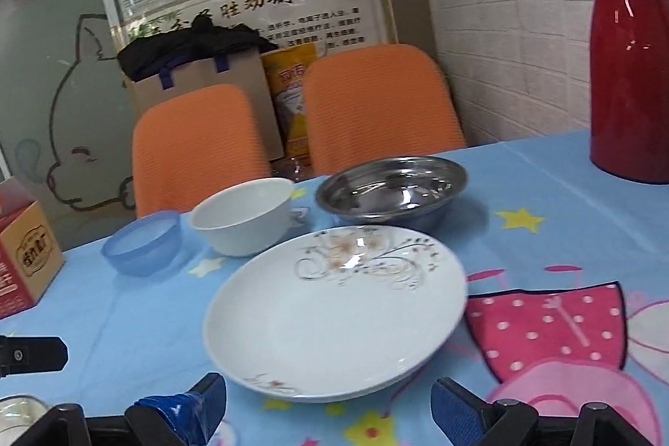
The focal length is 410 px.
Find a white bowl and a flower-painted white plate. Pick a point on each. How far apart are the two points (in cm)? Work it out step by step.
White bowl: pixel (231, 212), depth ≈ 43.6 cm
Flower-painted white plate: pixel (331, 314), depth ≈ 28.9 cm
Difference across the image ≈ 15.0 cm
Depth difference = 43.6 - 28.9 = 14.7 cm
Total distance = √(difference across the image² + depth difference²) = √(15.0² + 14.7²) = 21.0 cm
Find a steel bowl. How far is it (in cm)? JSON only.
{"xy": [409, 192], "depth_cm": 38.7}
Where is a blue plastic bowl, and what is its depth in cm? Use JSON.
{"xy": [141, 249], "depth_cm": 37.1}
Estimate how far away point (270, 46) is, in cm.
104.5
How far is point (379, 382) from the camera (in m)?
0.194
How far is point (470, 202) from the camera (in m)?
0.392
